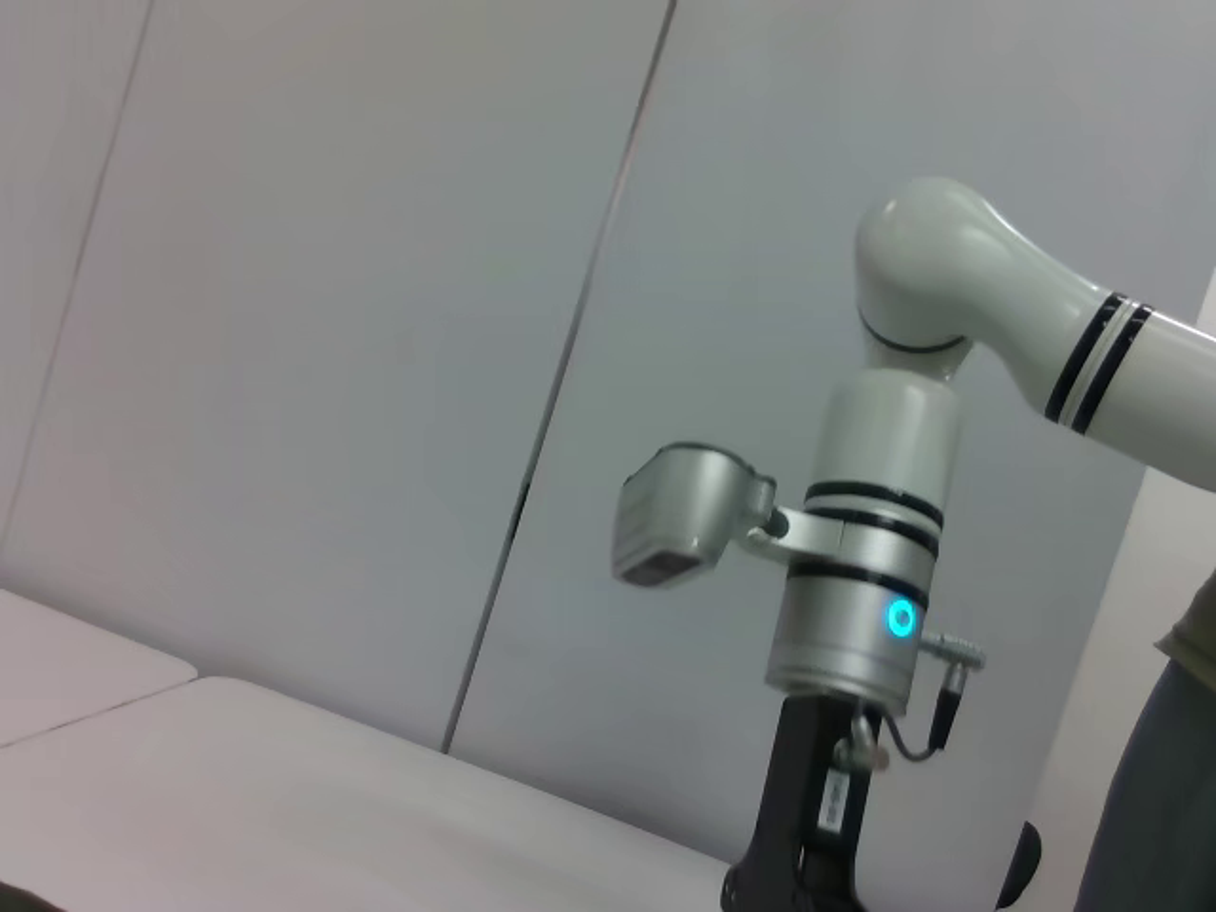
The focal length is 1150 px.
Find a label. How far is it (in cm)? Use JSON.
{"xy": [838, 779], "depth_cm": 50.5}
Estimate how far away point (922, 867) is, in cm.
78.5
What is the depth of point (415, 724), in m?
0.849
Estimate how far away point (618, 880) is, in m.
0.709
